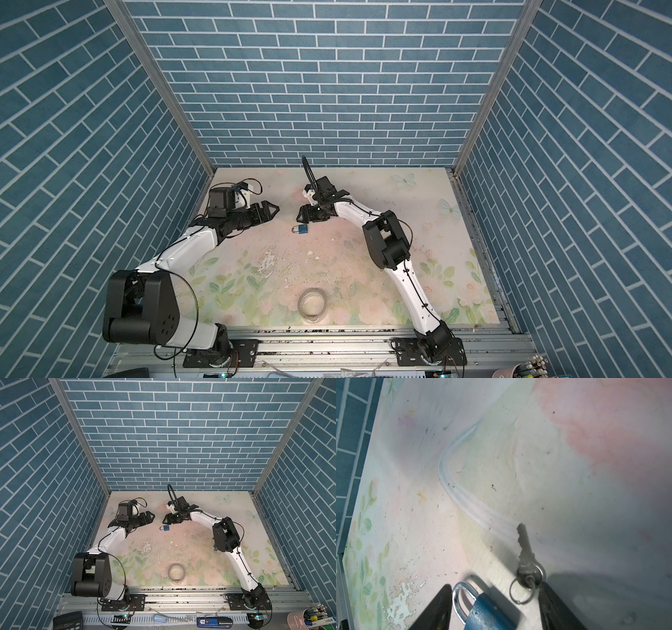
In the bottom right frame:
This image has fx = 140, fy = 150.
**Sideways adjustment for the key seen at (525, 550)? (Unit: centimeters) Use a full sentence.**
I need to move sideways to line up with the key seen at (525, 550), and the move is 2.5 centimeters right.

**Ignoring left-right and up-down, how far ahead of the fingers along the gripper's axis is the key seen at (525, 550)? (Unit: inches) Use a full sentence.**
For the fingertips to be even with the key seen at (525, 550), the arm must advance 0.8 inches.

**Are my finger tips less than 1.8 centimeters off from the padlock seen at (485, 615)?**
no

